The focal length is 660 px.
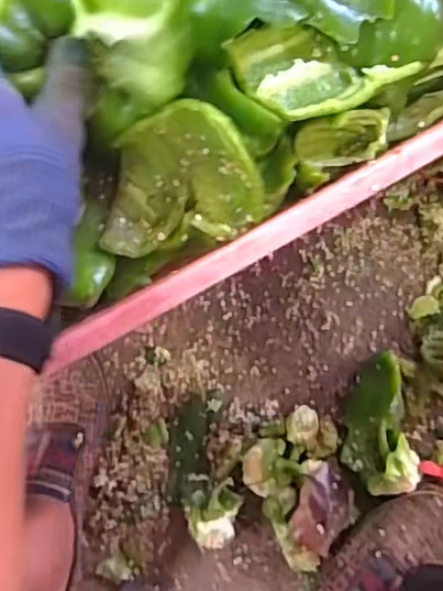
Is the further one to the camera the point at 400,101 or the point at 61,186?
the point at 400,101

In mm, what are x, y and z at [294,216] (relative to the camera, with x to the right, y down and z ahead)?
(43, -49, 394)

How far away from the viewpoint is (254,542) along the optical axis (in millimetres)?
692

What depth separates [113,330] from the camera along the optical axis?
39.4 cm

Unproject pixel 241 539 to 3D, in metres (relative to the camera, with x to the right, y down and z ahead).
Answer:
(0.018, 0.226, 0.695)

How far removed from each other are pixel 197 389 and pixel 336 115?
0.361 metres

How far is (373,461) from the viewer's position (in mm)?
681

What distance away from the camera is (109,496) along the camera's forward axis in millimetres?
670

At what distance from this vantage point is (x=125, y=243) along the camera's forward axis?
0.408m

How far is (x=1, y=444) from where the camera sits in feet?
0.973

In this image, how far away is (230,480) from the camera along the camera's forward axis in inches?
26.18

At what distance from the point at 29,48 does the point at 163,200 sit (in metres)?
0.126

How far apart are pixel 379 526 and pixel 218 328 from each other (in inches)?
8.97

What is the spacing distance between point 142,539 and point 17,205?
0.454 meters

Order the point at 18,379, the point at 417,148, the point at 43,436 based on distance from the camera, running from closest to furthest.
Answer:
1. the point at 18,379
2. the point at 417,148
3. the point at 43,436

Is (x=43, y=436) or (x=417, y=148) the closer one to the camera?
(x=417, y=148)

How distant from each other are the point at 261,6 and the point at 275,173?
11.1 centimetres

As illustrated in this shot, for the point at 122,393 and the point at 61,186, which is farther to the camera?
the point at 122,393

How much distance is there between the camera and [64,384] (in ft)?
2.084

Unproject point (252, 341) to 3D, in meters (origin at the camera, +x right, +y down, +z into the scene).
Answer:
(0.031, 0.041, 0.689)

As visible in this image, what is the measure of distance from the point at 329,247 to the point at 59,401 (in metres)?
0.302

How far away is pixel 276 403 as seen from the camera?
2.263 feet

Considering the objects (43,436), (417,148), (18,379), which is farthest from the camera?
(43,436)
